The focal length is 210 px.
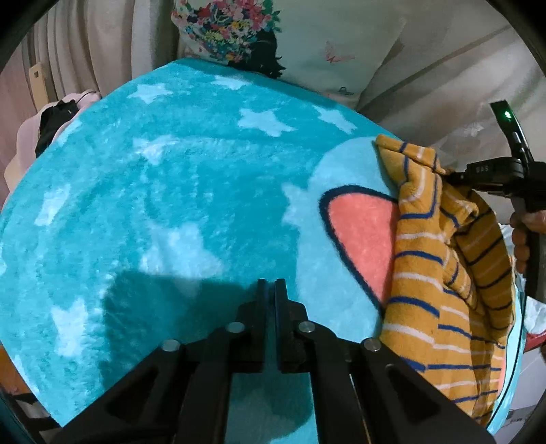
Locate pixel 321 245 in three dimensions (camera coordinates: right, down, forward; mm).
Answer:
(37, 11, 152)

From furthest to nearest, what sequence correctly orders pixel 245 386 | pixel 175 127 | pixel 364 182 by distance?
1. pixel 364 182
2. pixel 175 127
3. pixel 245 386

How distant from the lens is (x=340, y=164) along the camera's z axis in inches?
7.86

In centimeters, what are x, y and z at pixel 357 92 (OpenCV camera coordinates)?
(13.3, -21.3, 25.6)

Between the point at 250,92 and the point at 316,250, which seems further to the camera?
the point at 250,92

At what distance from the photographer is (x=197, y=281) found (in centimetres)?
11.9

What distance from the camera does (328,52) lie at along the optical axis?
0.601 feet

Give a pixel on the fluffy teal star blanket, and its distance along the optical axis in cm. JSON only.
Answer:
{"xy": [164, 191], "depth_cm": 13.9}

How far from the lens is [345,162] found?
20.3cm

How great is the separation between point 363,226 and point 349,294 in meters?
0.063

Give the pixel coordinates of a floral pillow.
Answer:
(300, 41)

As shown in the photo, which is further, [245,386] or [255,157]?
[255,157]

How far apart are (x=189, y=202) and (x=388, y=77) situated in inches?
13.44

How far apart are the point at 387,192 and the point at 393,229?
47mm

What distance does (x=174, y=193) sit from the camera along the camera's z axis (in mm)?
140

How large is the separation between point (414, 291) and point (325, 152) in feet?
0.511

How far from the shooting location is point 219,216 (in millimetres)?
142

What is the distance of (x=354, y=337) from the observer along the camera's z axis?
0.125 m

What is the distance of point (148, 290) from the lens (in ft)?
0.354
